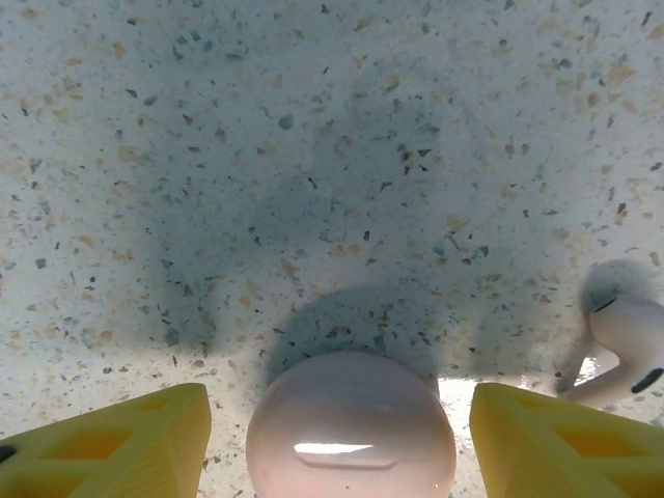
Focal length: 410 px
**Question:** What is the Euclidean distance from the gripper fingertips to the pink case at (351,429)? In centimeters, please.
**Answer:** 0.8cm

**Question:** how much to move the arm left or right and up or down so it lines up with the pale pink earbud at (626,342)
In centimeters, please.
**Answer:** right by 6.2cm / up by 1.6cm

